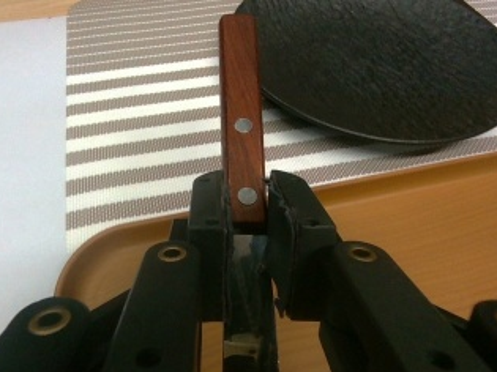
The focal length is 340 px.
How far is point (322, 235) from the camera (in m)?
0.075
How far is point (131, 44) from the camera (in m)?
0.284
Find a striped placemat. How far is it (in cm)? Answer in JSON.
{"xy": [144, 52], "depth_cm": 27.9}
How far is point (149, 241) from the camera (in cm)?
17.7
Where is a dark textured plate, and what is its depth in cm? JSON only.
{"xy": [392, 70], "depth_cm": 25.6}
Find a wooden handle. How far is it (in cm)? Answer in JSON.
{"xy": [239, 49], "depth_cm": 11.6}
